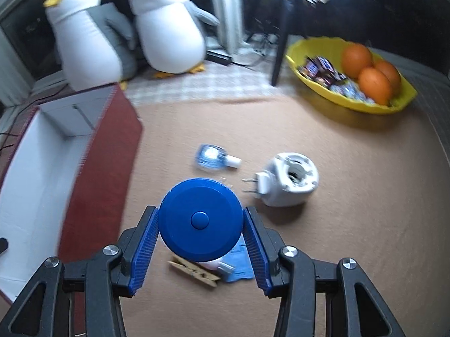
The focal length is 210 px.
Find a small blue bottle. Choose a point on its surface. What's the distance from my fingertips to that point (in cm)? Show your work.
Where the fingertips would meet: pixel (201, 214), depth ≈ 12.9 cm
Small blue bottle: pixel (216, 157), depth ≈ 27.2 cm
Ahead = object depth - fingertip depth = 27.2 - 12.9 = 14.3 cm
Right of the fingertips ≈ 2.0 cm
Down from the fingertips ≈ -3.7 cm
Distance = √(ahead² + right² + down²) = √(14.3² + 2.0² + (-3.7)²) = 14.9 cm
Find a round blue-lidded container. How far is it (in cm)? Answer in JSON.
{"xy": [200, 220], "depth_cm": 10.9}
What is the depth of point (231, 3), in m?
0.320
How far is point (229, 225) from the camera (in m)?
0.108
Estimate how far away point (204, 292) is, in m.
0.198
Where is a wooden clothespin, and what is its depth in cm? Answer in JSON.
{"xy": [195, 272], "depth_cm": 20.2}
